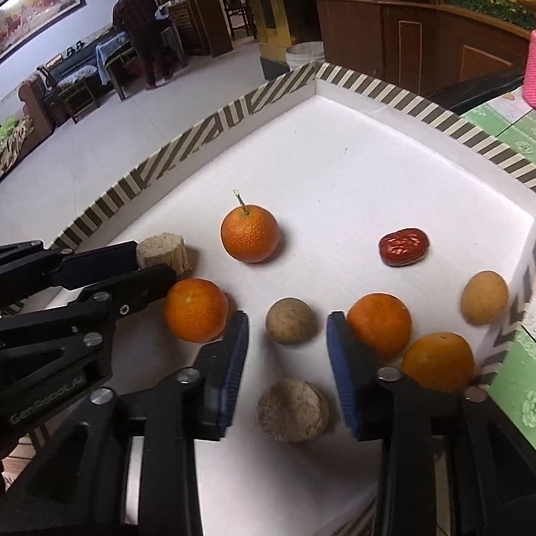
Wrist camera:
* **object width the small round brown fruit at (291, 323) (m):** 0.02
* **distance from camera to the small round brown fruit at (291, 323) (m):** 0.13
